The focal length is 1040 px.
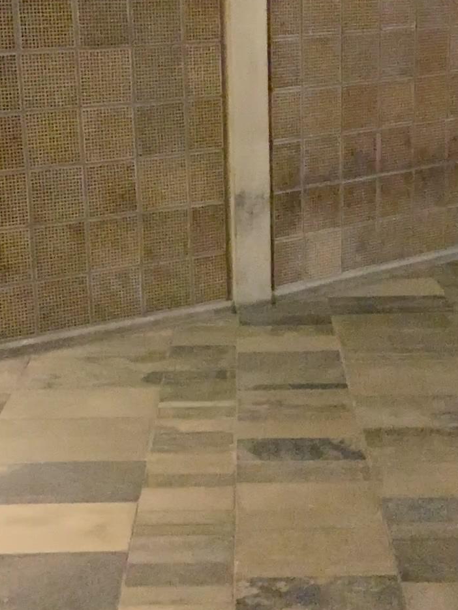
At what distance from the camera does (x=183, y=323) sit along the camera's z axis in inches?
193

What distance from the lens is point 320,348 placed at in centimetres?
459

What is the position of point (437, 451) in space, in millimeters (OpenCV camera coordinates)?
(719, 500, 3633)

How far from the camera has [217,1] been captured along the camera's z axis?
466 cm

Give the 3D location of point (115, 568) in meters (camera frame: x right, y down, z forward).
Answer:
(-0.32, 0.74, 3.02)

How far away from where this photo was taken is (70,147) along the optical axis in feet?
14.8

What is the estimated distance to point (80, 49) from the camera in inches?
174

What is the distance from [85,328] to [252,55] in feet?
4.88

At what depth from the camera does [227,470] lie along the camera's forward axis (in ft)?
11.7

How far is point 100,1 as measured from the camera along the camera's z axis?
4393 mm

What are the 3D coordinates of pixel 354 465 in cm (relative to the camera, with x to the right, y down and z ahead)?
(42, 54, 356)

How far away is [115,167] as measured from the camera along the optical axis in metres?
4.65

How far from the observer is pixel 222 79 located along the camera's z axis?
15.7 ft
